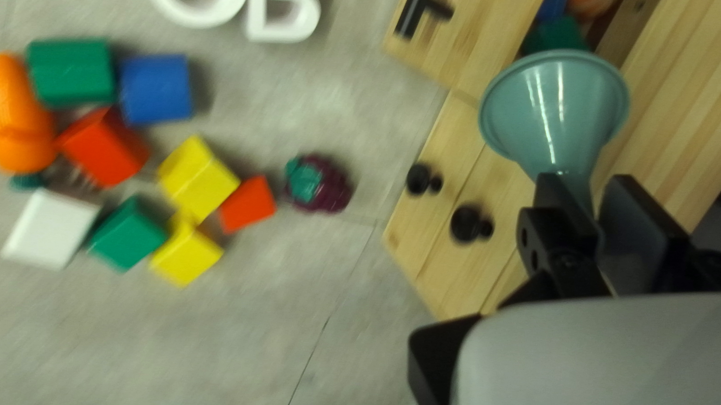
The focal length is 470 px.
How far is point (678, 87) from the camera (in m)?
0.310
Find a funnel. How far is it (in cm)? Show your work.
Position in the image: (553, 99)
Endpoints: (525, 173), (593, 54)
Size in pixels = √((593 - 525)² + (173 - 54)²) = 137 px
Physical size ≈ 4.7 cm
Distance = focal length × physical size / size in pixels = 470 × 4.7 / 137 = 16.1 cm
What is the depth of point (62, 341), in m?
0.388
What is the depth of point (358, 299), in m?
0.510
